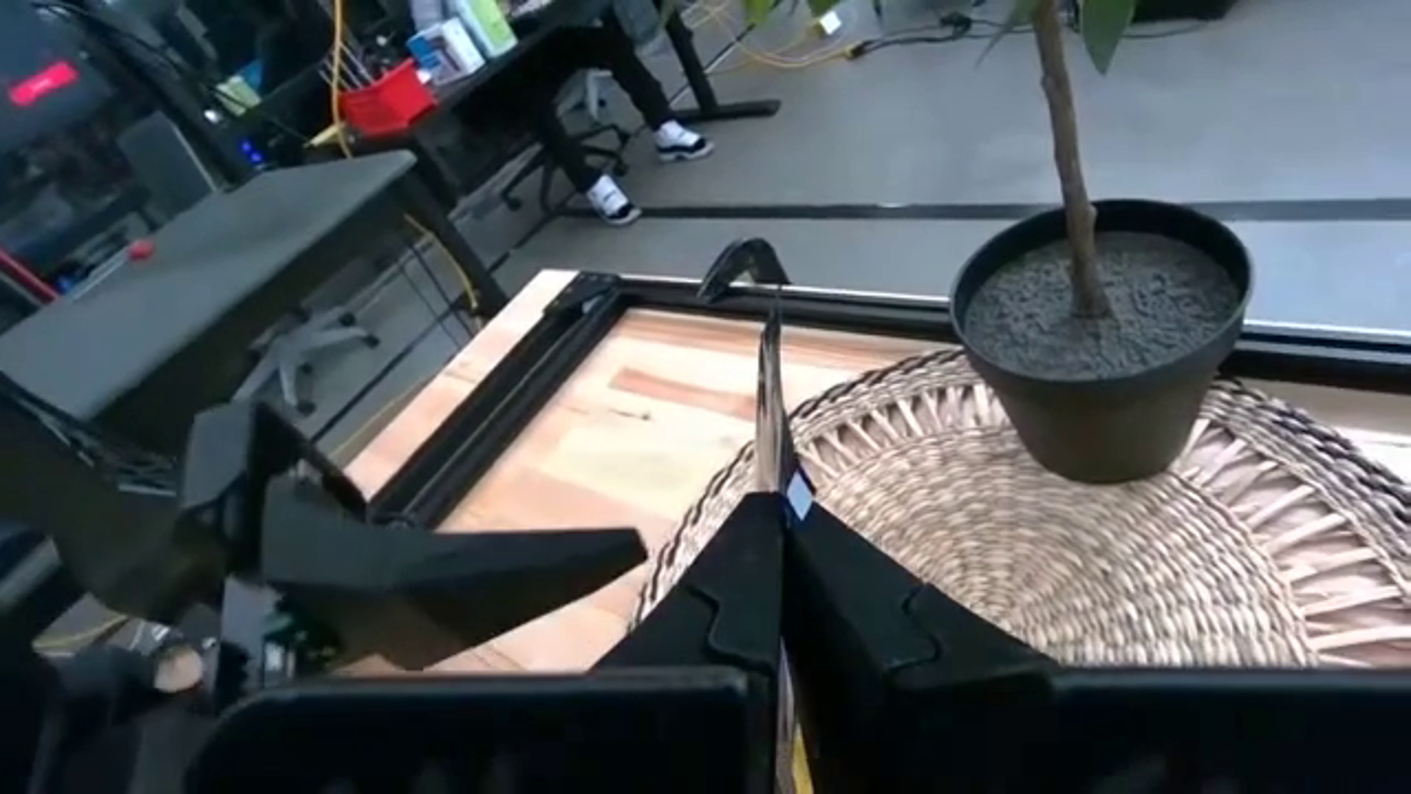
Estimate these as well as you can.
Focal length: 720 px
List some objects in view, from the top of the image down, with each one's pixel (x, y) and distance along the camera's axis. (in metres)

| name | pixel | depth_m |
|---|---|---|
| office chair | [587, 95] | 3.829 |
| red box | [389, 106] | 2.059 |
| white black shoe | [673, 142] | 3.202 |
| white black shoe | [607, 199] | 2.958 |
| potted plant | [1101, 329] | 0.314 |
| gray desk | [166, 338] | 0.726 |
| office chair | [285, 353] | 2.988 |
| black plant pot | [1132, 426] | 0.307 |
| woven placemat | [1271, 539] | 0.306 |

